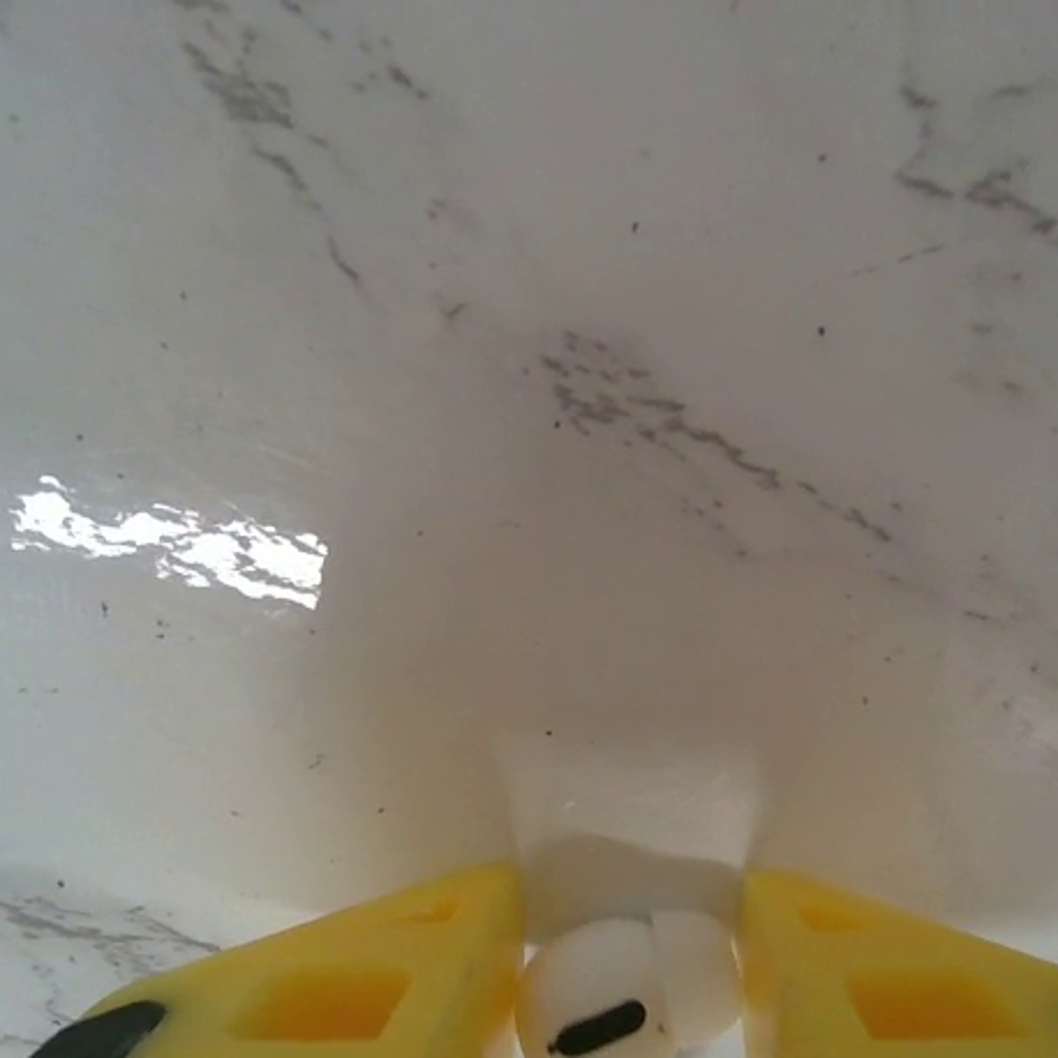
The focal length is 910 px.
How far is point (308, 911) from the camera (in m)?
0.093
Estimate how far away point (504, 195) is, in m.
0.062
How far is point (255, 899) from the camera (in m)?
0.092
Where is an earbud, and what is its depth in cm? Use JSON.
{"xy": [617, 994], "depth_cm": 8.4}
